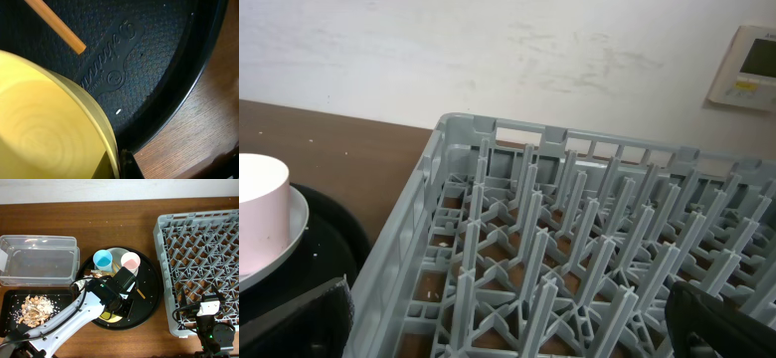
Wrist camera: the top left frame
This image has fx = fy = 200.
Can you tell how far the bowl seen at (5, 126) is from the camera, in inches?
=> 5
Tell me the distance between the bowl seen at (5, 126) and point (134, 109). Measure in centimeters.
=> 11
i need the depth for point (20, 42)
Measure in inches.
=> 6
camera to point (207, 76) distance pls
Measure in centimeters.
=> 20
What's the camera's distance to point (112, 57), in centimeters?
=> 17
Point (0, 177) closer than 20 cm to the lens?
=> yes
